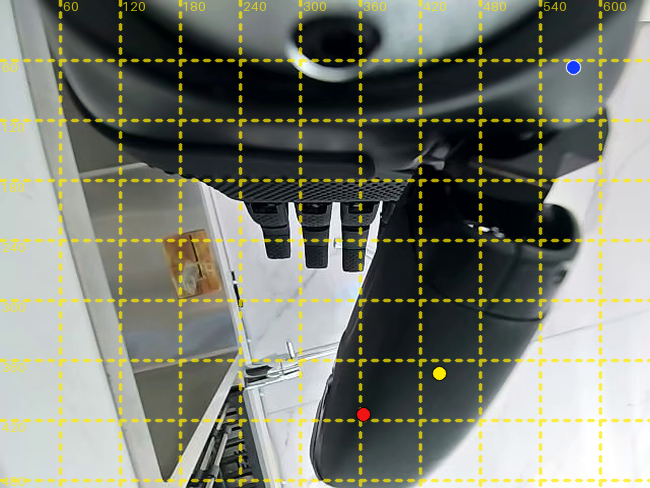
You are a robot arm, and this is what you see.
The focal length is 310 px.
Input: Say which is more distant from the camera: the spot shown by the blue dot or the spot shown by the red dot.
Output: I think the spot shown by the red dot.
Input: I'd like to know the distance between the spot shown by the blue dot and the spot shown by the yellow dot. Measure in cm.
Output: Around 6.2 cm, point to point.
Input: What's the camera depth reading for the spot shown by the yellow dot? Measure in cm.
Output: The spot shown by the yellow dot sits about 7.1 cm away.
